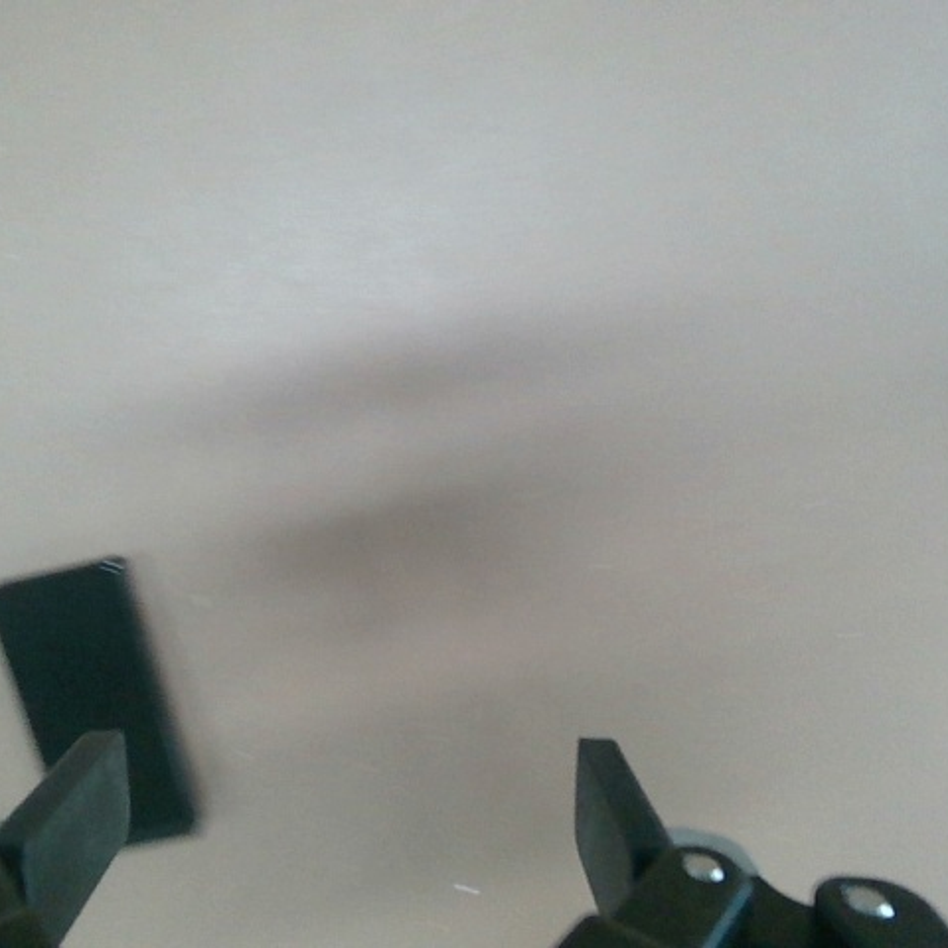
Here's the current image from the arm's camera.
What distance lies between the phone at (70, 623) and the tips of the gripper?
around 278 millimeters
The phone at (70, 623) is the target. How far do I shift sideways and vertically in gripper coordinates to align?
left 161 millimeters, down 41 millimeters
